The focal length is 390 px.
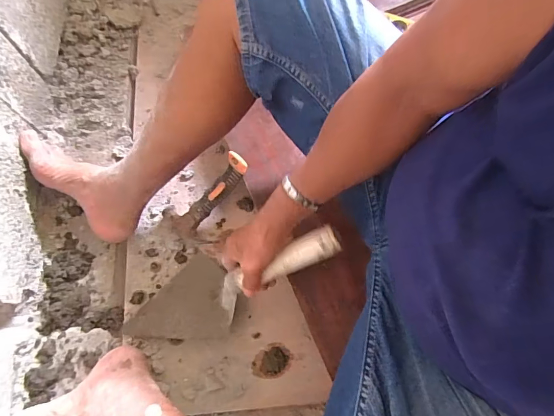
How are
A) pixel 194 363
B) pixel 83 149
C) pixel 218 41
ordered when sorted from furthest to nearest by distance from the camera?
pixel 83 149 > pixel 194 363 > pixel 218 41

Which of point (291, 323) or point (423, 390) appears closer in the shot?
point (423, 390)

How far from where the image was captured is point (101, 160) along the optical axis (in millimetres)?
698

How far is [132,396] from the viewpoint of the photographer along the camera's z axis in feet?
1.649

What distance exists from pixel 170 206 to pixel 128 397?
0.286 meters

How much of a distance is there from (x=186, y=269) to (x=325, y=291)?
215mm

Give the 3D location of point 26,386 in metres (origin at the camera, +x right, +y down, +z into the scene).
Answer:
(-0.357, 0.254, 0.566)

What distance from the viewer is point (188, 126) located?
0.520 meters

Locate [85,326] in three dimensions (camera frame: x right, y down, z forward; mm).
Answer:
(-293, 182, 607)

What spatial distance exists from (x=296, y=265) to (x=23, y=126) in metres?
0.474

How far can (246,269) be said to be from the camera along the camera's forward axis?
46.2cm

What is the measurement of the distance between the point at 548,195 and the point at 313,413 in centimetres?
49.2

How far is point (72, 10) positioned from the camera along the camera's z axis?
2.593ft

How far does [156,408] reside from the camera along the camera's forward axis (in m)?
0.490

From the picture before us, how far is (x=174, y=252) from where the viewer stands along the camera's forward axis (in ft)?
2.104

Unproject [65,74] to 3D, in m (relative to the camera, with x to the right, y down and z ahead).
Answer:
(-0.390, -0.247, 0.734)

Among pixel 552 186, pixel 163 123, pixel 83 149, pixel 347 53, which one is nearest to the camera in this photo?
pixel 552 186

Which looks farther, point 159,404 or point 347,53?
point 159,404

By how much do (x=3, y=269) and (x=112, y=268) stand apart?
141 mm

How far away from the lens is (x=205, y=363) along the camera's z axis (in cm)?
59.4

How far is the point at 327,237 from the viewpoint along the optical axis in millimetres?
469

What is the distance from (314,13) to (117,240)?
0.444 meters
